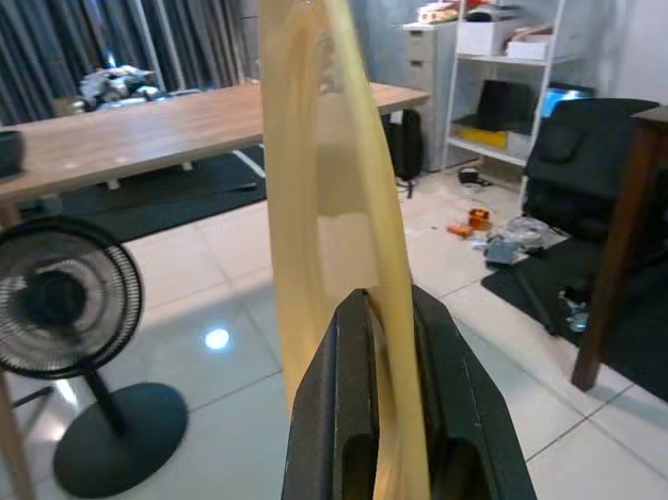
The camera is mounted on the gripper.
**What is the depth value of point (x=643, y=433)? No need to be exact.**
Close to 94 centimetres.

